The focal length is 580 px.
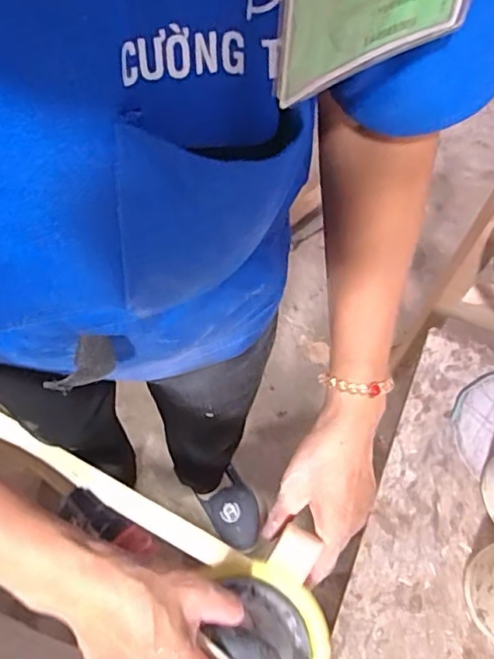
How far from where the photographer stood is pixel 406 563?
46.1 centimetres

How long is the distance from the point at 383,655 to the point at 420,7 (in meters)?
0.427

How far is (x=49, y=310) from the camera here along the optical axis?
24.9cm

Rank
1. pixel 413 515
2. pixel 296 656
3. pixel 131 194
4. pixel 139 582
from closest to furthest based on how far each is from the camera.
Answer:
pixel 131 194
pixel 139 582
pixel 296 656
pixel 413 515

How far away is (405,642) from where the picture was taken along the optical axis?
433 millimetres

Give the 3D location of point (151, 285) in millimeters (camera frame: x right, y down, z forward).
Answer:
(-37, -16, 229)

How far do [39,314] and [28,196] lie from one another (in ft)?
0.230

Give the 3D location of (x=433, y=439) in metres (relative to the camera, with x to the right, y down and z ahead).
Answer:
(0.171, 0.102, 0.518)

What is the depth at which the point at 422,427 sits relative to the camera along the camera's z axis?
523 millimetres

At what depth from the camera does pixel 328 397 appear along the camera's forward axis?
16.13 inches

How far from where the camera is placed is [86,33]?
0.540ft

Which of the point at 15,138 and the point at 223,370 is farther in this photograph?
the point at 223,370

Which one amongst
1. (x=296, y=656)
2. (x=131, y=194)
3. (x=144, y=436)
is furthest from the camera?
(x=144, y=436)

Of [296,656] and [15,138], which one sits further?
[296,656]

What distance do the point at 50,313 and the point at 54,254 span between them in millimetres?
44

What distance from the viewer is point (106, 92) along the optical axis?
6.91 inches

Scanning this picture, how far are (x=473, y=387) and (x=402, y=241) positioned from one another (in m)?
0.235

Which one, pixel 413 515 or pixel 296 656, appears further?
pixel 413 515

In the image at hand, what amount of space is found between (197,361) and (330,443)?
0.498 feet

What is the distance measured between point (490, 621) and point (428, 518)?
93 mm

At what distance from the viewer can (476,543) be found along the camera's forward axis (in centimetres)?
47.4

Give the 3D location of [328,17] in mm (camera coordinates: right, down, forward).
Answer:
(25, -92, 186)

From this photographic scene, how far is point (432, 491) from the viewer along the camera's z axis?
49.2 cm
